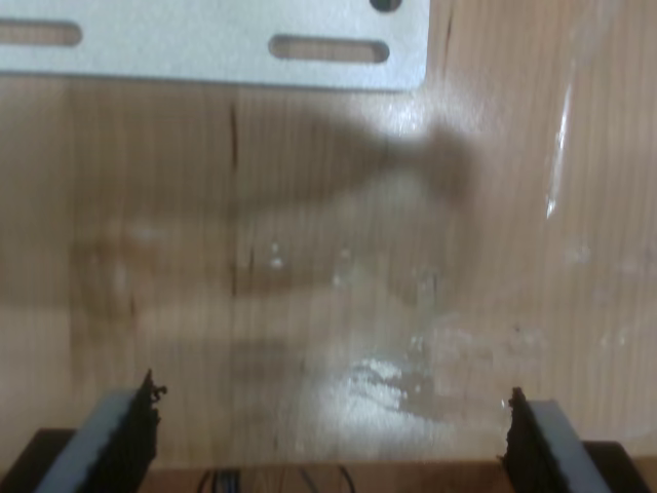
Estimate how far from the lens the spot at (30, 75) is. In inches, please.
That's 6.3 in.
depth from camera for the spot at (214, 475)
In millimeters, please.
Close to 185 mm.
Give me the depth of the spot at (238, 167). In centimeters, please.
Estimated at 17.2 cm.
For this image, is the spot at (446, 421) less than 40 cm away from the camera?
Yes.
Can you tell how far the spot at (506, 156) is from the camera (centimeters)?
18.1 cm or so.
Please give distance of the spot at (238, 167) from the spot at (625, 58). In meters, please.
0.114 m or so.
